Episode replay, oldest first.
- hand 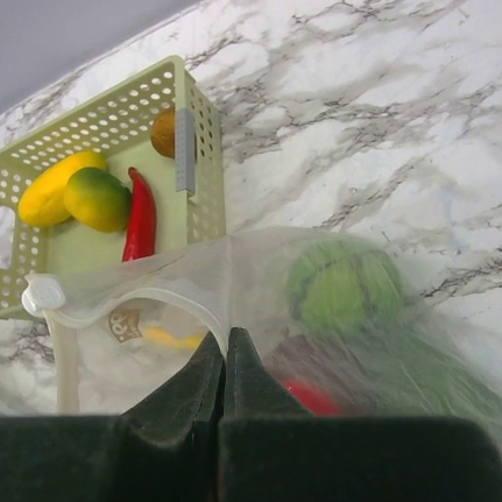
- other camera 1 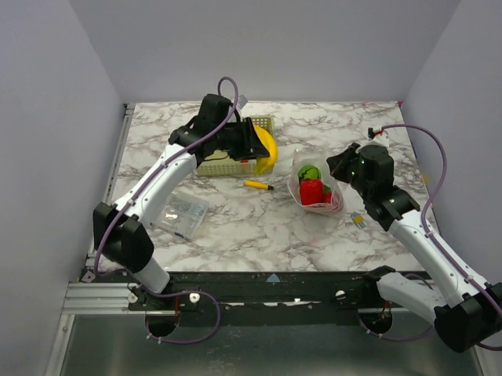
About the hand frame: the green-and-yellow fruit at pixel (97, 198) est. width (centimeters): 6.9
